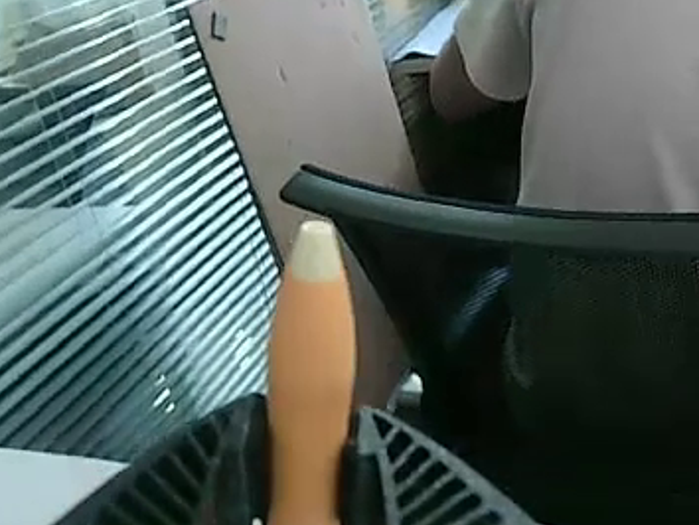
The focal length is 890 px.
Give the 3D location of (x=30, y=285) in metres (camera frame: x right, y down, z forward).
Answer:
(-0.337, 0.024, 0.941)

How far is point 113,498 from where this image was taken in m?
0.11

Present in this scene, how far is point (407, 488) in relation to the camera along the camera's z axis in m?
0.11

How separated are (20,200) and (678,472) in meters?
0.69

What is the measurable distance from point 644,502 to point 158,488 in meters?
0.67

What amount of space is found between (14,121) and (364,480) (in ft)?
2.92

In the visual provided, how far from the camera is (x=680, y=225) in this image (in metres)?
0.54

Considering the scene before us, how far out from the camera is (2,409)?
904 millimetres

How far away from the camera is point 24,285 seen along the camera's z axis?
3.060 ft

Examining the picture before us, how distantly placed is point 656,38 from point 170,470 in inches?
24.71

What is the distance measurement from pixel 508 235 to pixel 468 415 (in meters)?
0.25

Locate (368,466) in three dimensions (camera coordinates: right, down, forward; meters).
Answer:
(0.003, 0.029, 0.124)

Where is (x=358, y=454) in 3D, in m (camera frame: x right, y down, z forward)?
(0.001, 0.027, 0.126)

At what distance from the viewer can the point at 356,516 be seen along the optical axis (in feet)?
0.41

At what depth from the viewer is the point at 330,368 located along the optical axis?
12.9 cm

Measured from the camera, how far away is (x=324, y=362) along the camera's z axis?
12.9 cm

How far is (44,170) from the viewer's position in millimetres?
958
